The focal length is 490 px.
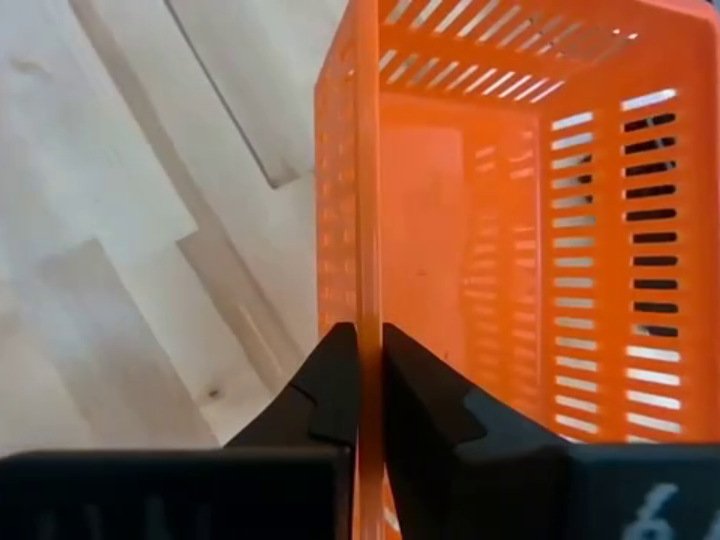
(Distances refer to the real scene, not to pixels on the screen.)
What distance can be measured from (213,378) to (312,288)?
0.226 ft

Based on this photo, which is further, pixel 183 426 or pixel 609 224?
pixel 183 426

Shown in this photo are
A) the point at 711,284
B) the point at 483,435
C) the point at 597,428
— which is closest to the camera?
the point at 483,435

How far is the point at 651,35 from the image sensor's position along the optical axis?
160mm

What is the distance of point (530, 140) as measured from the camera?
0.653 feet

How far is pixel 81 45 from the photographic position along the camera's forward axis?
0.758 feet

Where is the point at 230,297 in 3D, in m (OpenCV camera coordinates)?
(-0.067, 0.014, 0.246)

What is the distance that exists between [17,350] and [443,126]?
0.21m

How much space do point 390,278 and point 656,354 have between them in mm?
90

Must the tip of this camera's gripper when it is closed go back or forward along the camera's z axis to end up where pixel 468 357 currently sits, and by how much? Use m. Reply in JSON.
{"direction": "forward", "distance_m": 0.078}

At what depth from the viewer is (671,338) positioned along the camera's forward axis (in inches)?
6.33

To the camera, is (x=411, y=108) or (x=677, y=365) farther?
(x=411, y=108)

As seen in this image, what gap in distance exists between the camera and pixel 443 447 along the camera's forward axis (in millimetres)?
61

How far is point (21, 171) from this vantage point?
0.22m

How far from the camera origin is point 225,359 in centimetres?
24.3

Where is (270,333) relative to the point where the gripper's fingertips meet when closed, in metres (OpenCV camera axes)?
(-0.051, 0.015, 0.143)

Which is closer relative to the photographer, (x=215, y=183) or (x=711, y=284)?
(x=711, y=284)

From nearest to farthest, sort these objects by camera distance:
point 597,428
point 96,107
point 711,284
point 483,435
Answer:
1. point 483,435
2. point 711,284
3. point 597,428
4. point 96,107

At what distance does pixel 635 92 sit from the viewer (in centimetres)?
17.2

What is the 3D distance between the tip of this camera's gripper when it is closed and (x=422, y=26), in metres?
0.10

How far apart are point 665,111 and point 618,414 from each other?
4.03 inches

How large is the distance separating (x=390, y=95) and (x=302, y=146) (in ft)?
0.32

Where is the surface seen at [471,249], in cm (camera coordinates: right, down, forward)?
(4.2, -0.8, 19.0)

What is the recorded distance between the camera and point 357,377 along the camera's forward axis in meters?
0.08

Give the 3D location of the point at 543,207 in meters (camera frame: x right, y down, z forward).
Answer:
(0.072, -0.025, 0.198)

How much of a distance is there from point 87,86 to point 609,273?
0.25 meters

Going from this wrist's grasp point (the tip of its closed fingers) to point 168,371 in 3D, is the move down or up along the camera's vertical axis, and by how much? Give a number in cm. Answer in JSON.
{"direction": "down", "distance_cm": 3.1}
